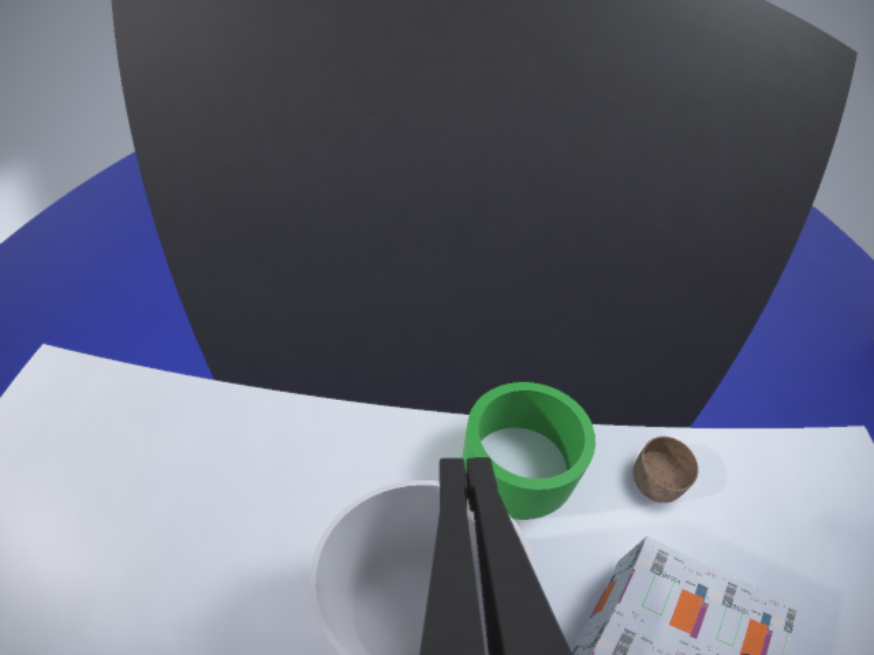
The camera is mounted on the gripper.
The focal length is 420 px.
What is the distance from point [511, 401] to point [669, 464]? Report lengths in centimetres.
Approx. 15.2 cm
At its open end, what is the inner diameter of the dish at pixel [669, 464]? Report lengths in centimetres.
Approx. 5.0 cm
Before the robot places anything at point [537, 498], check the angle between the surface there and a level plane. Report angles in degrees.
Approx. 90°
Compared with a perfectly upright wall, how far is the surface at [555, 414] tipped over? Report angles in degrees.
Approx. 0°
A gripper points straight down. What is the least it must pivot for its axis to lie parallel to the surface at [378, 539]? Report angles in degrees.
Approx. 5°
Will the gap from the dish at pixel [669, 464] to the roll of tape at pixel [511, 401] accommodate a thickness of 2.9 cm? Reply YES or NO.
YES
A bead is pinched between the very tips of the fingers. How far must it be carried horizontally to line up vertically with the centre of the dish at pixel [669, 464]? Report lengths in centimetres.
Approx. 19.3 cm
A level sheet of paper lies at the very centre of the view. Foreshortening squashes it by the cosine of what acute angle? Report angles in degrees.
Approx. 49°
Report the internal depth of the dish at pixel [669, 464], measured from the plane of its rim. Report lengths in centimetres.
Approx. 1.9 cm
